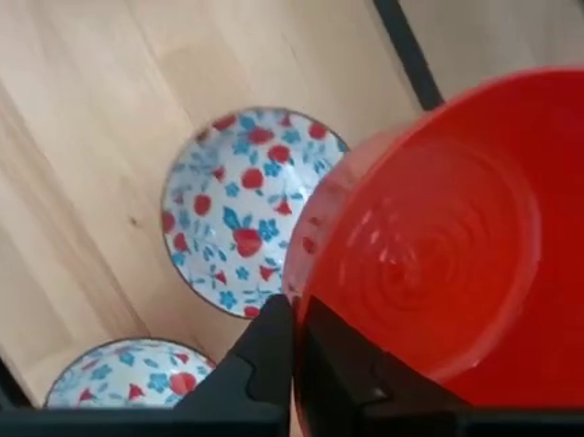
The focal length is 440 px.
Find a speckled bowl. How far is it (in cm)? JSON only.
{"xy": [241, 205], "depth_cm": 29.1}
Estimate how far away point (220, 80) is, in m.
0.291
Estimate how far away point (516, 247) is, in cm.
15.0
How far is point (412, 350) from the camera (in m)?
0.152
